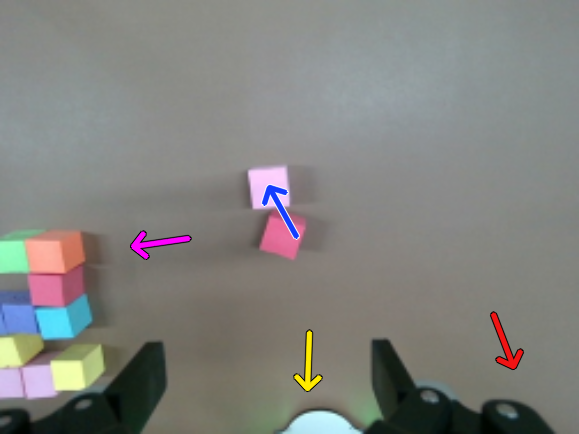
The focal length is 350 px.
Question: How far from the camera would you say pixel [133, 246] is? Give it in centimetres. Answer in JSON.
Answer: {"value_cm": 64.7}

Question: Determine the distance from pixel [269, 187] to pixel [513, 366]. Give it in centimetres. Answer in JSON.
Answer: {"value_cm": 58.5}

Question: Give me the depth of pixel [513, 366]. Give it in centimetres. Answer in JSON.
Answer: {"value_cm": 66.9}

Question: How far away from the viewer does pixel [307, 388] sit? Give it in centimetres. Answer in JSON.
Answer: {"value_cm": 70.3}

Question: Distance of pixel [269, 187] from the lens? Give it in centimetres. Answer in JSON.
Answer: {"value_cm": 54.5}

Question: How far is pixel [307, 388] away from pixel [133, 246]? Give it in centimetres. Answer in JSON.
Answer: {"value_cm": 44.0}

